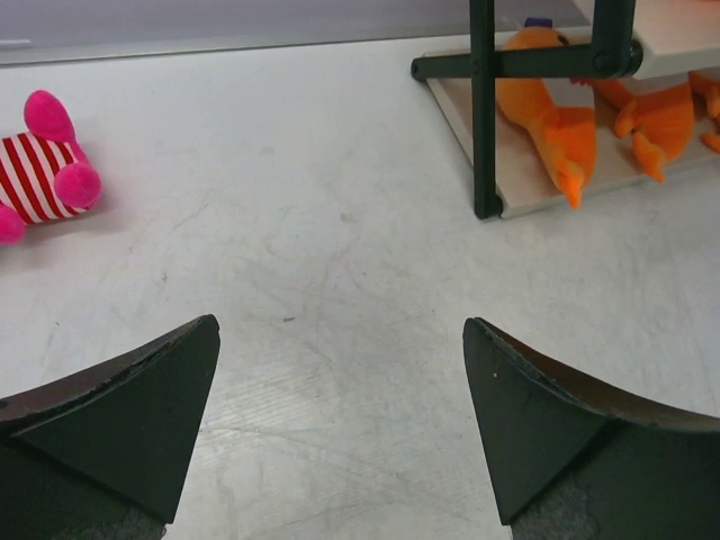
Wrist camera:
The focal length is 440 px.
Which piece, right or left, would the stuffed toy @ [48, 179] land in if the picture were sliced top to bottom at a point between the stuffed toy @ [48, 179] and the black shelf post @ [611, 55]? left
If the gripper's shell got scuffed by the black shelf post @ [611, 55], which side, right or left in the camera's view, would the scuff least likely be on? left
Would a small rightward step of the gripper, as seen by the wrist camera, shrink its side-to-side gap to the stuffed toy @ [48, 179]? no
